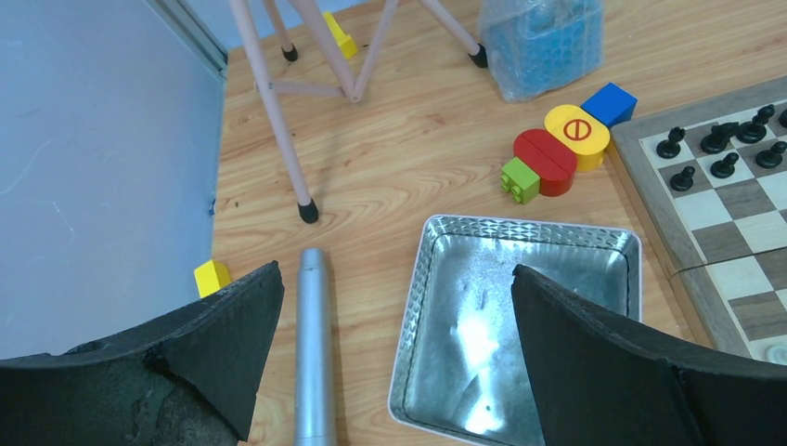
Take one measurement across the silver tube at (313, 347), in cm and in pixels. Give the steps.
True size ≈ 3.0 cm
Opposite edges: (297, 347), (331, 347)
Size in pixels = 331 - 297 = 34 px
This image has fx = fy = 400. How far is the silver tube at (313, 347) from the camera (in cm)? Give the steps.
Distance from the camera = focal length · true size / size in pixels = 400 · 3.0 / 34 = 35.3 cm
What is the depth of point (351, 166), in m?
0.462
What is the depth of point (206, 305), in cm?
10.1
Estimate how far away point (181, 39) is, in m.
0.565
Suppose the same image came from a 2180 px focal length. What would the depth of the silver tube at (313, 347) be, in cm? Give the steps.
Distance from the camera = focal length · true size / size in pixels = 2180 · 3.0 / 34 = 192.4 cm
